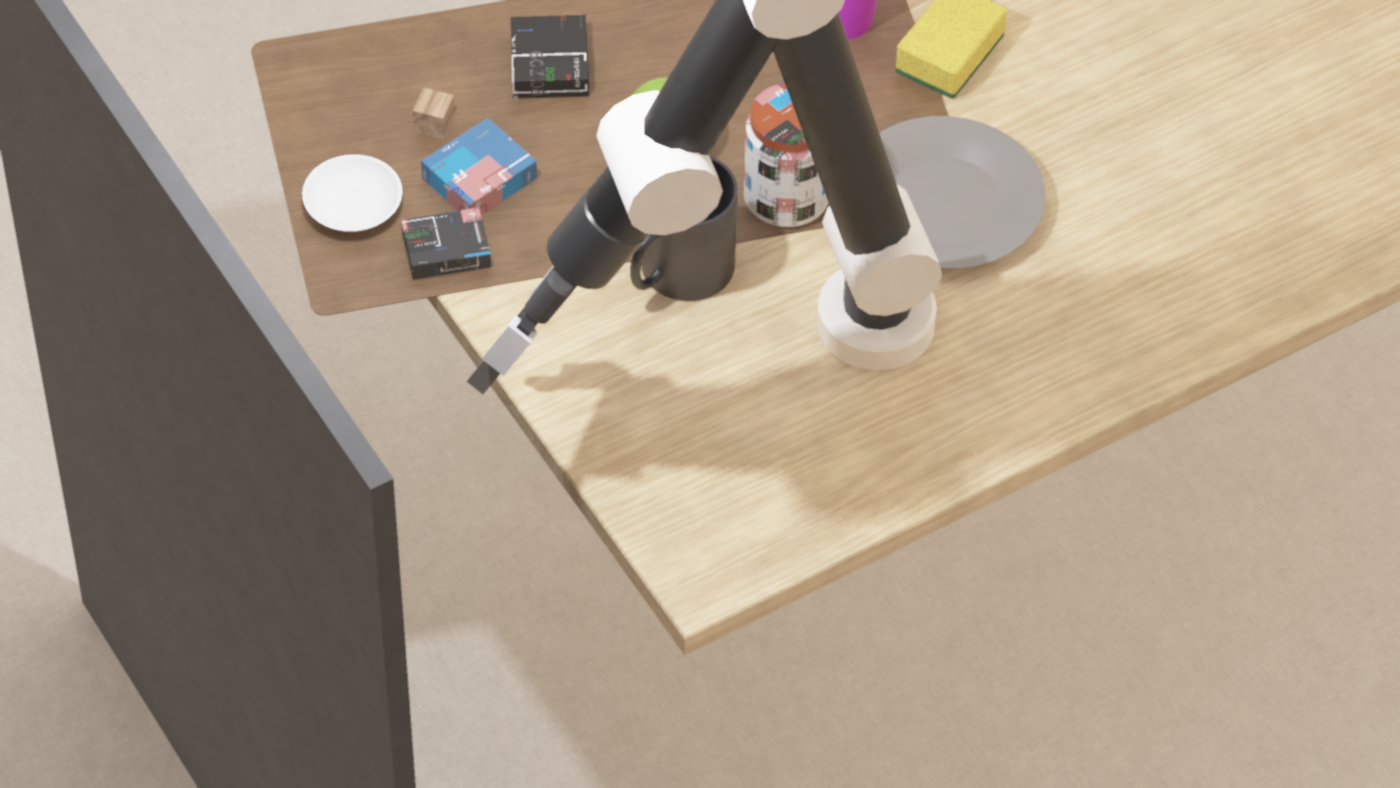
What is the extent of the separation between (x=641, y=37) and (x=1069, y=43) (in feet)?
1.373

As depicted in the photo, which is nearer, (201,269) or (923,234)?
(201,269)

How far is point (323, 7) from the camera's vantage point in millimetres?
4949

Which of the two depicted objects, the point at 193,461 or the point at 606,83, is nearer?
the point at 193,461

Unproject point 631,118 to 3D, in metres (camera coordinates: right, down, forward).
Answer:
(-0.058, -0.231, 3.478)

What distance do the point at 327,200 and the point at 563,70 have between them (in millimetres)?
265

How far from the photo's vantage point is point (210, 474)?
3.627 m

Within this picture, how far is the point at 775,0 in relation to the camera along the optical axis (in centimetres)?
335.7

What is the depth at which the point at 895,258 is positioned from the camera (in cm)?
368.0

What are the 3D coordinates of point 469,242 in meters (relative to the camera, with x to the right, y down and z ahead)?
(-0.215, -0.141, 3.852)

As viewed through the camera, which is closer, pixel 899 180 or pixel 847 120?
pixel 847 120

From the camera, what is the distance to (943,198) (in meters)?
3.917

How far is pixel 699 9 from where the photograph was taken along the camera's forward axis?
13.335 ft

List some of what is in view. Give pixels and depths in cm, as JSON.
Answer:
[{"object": "plate", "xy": [966, 186], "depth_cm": 392.6}]

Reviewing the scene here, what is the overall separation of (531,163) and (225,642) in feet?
1.750

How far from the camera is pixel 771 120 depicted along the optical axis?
381.6 cm

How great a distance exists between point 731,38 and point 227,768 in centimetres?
108.7

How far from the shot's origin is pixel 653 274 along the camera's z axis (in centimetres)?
382.1
